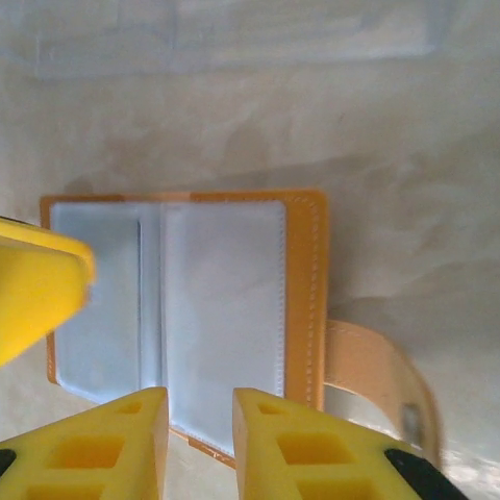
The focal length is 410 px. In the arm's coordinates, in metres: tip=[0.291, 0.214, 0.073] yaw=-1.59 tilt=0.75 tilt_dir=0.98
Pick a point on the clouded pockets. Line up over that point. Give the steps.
Clouded pockets: at (220, 302)
Where the gripper would land: (291, 356)
Offset right in the picture ≈ -0.032 m
Offset up in the picture ≈ 0.013 m
Picture right, in the arm's axes = (cos(yaw), sin(yaw)) = (cos(-1.59), sin(-1.59)) = (-0.019, -1.000)
Picture up, in the arm's axes = (-sin(yaw), cos(yaw)) = (1.000, -0.019)
Move = offset right × picture right + offset up × picture up = -0.032 × (-0.019, -1.000) + 0.013 × (1.000, -0.019) = (0.014, 0.032) m
Target = tip + move = (0.291, 0.214) + (0.014, 0.032) = (0.305, 0.246) m
Distance to move = √(0.014² + 0.032²) = 0.035 m
Lined up before moving (within 0.02 m)? 0.035 ≥ 0.02, so no
